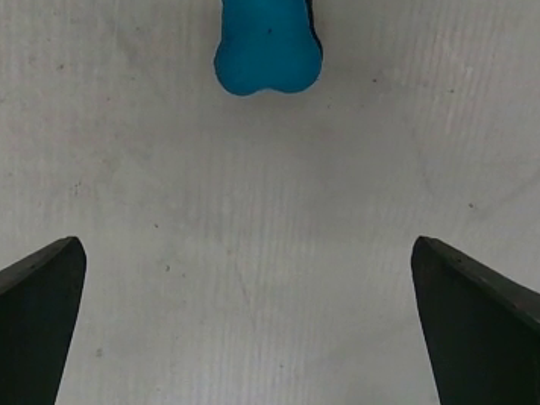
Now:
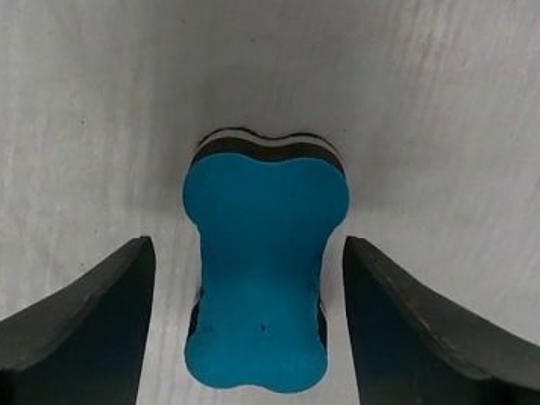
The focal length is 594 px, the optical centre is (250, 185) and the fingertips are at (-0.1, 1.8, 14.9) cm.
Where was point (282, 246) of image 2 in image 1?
out of view
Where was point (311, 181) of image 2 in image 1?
out of view
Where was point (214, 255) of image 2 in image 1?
out of view
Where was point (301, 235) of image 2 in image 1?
out of view
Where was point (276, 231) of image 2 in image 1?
out of view
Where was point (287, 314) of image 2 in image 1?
[285, 15]
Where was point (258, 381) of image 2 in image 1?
[271, 84]
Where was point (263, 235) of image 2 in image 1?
out of view
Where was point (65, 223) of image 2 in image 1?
out of view
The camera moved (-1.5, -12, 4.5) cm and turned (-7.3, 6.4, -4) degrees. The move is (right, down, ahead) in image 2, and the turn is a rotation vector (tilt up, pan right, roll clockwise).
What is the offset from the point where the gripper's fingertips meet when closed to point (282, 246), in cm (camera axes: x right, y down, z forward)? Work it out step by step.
Match in image 1: out of view, so can't triangulate
Depth ≈ 14.5 cm
Right of the camera = (x - centre x) × depth / focal length = (282 - 250) × 14.5 / 594 = 0.8 cm
Down from the camera = (y - centre y) × depth / focal length = (246 - 185) × 14.5 / 594 = 1.5 cm
Offset = (right, down, depth) - fingertips = (0.8, 1.5, 14.5) - (-0.1, 1.8, 14.9) = (0.9, -0.3, -0.4) cm
Between the fingers? yes
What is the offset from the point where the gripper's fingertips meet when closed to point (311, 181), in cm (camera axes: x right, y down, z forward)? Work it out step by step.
Match in image 1: out of view, so can't triangulate
Depth ≈ 13.8 cm
Right of the camera = (x - centre x) × depth / focal length = (311 - 250) × 13.8 / 594 = 1.4 cm
Down from the camera = (y - centre y) × depth / focal length = (181 - 185) × 13.8 / 594 = -0.1 cm
Offset = (right, down, depth) - fingertips = (1.4, -0.1, 13.8) - (-0.1, 1.8, 14.9) = (1.5, -1.9, -1.1) cm
Between the fingers? no
